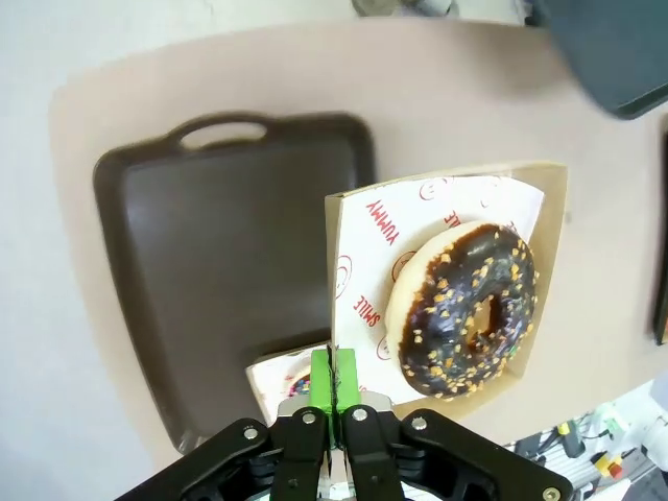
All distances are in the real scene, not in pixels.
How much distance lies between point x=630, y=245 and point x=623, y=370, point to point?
23.5 cm
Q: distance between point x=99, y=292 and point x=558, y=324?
58.7 cm
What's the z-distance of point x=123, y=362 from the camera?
40.2 cm
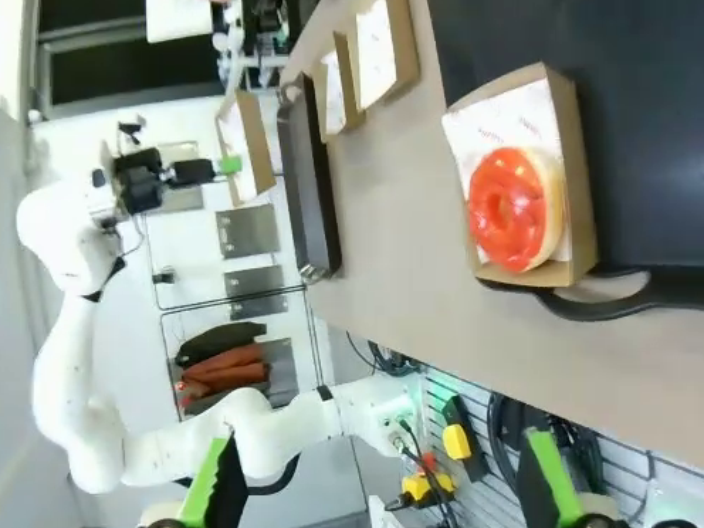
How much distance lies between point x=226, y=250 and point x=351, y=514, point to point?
284.1 cm
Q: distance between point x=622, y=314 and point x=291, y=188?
92.9 cm
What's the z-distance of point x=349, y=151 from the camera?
79.4 cm
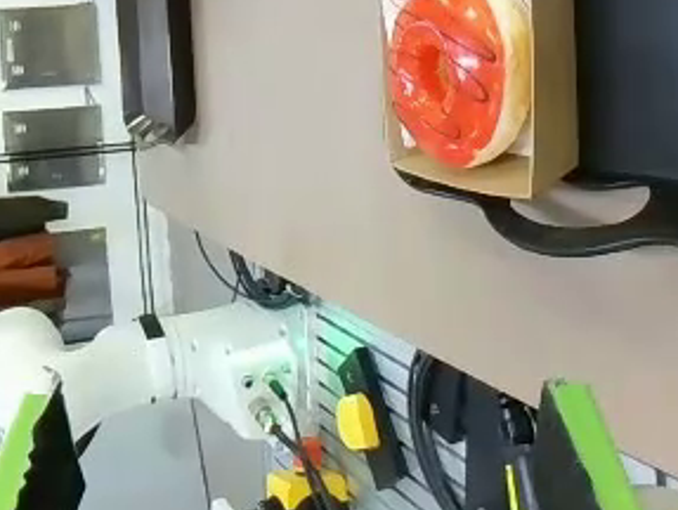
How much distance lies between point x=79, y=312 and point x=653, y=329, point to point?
446.2 cm
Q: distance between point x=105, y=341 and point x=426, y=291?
63.7 cm
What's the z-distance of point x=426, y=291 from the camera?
52.1 cm
